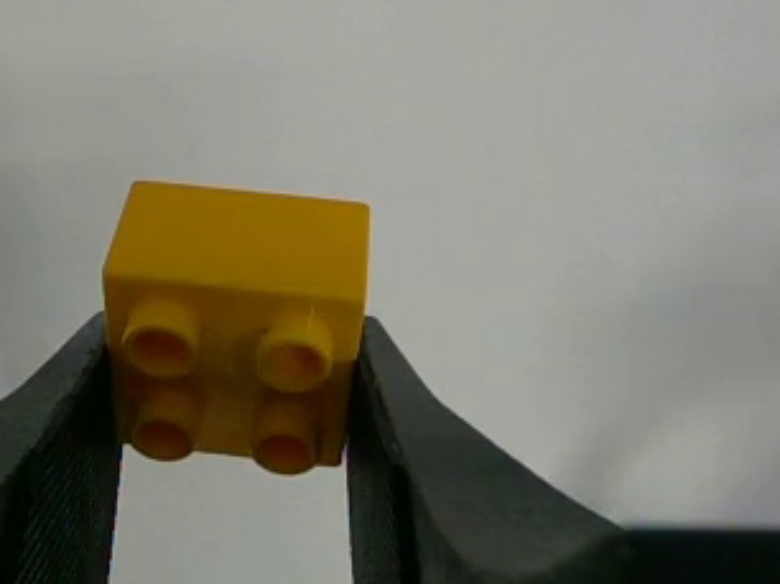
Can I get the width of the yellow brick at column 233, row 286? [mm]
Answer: I'd estimate 31 mm.
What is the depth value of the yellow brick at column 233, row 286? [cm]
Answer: Depth: 11.7 cm.
